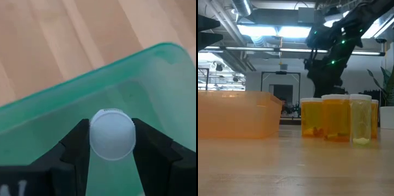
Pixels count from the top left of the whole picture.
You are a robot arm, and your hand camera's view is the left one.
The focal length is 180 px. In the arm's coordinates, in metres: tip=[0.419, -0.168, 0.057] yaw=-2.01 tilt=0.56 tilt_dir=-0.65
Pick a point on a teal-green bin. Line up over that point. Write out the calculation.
Teal-green bin: pixel (178, 93)
Where the gripper would land: (113, 128)
Offset right in the image ≈ 0.090 m
Offset up in the image ≈ 0.040 m
Image right, in the arm's axes = (cos(yaw), sin(yaw)) = (cos(-2.01), sin(-2.01)) = (-0.425, -0.905)
Image up, in the arm's axes = (-sin(yaw), cos(yaw)) = (0.905, -0.425)
Move = offset right * image right + offset up * image up = 0.090 * (-0.425, -0.905) + 0.040 * (0.905, -0.425) = (-0.002, -0.098) m
Target = tip + move = (0.419, -0.168) + (-0.002, -0.098) = (0.417, -0.266) m
Length of the move = sqrt((-0.002)^2 + (-0.098)^2) = 0.098 m
Lined up to begin with (within 0.02 m)? 0.098 >= 0.02, so no
